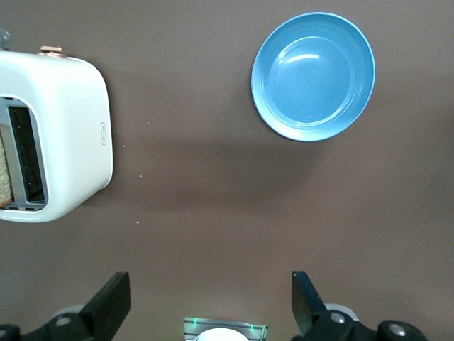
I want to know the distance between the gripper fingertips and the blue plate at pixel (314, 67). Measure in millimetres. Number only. 405
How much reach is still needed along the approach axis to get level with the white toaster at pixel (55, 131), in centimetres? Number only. 18.9
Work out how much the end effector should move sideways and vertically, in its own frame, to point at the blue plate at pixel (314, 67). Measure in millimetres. right 151; up 211
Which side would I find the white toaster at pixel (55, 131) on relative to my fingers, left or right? left
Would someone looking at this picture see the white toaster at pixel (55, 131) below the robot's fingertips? no
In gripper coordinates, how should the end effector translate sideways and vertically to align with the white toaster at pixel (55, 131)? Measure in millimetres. left 209; up 99
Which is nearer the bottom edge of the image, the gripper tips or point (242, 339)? point (242, 339)
